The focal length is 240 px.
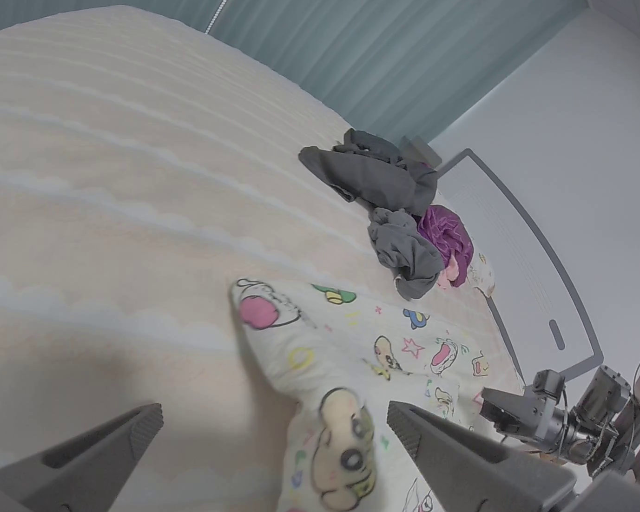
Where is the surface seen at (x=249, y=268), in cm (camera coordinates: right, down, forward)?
(-5.1, 0.9, 17.0)

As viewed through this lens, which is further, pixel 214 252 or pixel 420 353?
pixel 420 353

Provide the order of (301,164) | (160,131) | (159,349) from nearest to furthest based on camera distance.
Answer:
(159,349) → (160,131) → (301,164)

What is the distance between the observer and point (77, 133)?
124mm

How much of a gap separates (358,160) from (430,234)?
0.25 metres

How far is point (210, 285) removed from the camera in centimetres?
13.8

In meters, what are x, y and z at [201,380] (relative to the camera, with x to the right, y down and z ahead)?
(-0.057, 0.061, 0.099)

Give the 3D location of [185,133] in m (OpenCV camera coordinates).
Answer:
(-0.135, -0.134, 0.217)

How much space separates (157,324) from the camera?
98 millimetres

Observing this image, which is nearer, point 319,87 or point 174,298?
point 174,298

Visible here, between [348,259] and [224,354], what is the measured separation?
7.77 inches

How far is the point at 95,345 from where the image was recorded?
0.07 metres

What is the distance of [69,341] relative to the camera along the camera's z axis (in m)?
0.06

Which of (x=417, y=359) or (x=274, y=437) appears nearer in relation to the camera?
(x=274, y=437)

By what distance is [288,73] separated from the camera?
1.19 meters

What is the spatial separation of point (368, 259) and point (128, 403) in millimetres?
305

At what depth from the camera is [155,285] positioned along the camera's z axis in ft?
0.36

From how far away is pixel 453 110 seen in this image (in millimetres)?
1611

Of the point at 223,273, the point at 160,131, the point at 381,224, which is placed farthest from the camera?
the point at 381,224

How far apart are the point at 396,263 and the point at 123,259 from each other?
33.4cm

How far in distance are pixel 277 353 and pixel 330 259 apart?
0.16 metres

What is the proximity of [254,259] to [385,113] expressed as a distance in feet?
5.82

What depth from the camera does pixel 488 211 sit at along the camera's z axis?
1314 millimetres
